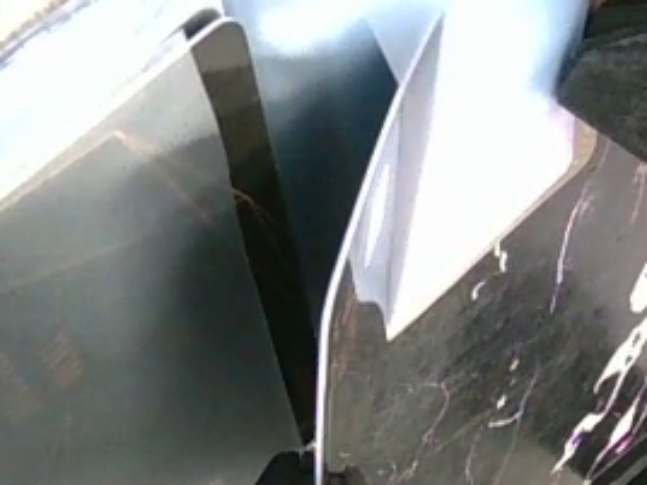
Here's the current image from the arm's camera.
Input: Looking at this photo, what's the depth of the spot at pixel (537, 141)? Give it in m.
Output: 0.180 metres.
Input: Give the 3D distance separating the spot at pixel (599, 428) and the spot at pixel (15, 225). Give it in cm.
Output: 27.1 centimetres.
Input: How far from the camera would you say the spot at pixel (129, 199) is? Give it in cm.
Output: 12.0 centimetres.
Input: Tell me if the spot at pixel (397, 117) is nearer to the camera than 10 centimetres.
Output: No.
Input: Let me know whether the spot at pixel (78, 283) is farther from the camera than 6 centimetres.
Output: Yes.
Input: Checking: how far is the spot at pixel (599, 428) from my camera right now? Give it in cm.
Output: 34.3 centimetres.
